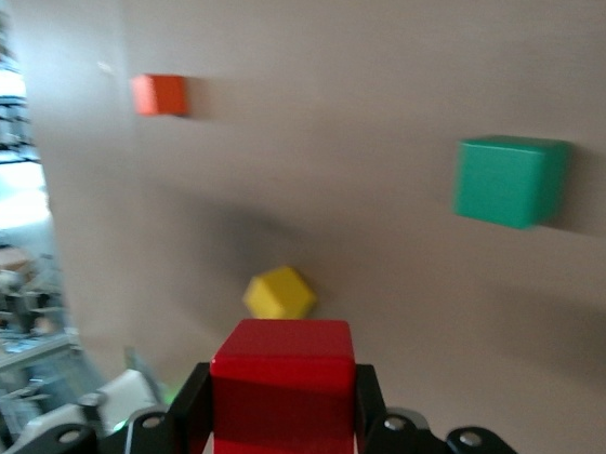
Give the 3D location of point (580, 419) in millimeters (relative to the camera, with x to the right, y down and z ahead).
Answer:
(198, 138, 287)

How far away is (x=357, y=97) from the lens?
14.69 inches

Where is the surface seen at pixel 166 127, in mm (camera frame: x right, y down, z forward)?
(-210, -154, 653)

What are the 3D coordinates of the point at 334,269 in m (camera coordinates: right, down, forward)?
(0.034, 0.045, 0.441)

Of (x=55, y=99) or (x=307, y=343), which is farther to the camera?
(x=55, y=99)

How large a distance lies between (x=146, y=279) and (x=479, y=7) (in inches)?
30.00

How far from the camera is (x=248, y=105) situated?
19.32 inches

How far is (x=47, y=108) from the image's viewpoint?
3.690 ft

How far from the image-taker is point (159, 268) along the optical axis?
0.792 metres

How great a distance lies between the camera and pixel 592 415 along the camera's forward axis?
28.0 centimetres

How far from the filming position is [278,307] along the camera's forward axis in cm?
45.0

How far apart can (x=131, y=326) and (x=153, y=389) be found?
156 millimetres

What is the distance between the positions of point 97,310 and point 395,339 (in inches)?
41.20

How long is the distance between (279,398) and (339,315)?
1.037 ft

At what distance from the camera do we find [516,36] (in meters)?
0.268

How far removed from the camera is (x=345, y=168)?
0.401 metres

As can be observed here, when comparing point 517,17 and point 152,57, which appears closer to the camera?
point 517,17

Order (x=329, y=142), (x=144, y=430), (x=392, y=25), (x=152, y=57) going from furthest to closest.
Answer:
1. (x=152, y=57)
2. (x=329, y=142)
3. (x=392, y=25)
4. (x=144, y=430)

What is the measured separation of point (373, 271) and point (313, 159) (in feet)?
0.425

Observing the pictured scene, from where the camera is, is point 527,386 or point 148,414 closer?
point 148,414

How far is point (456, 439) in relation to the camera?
10.4 centimetres

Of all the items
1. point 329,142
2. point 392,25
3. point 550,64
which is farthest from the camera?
point 329,142
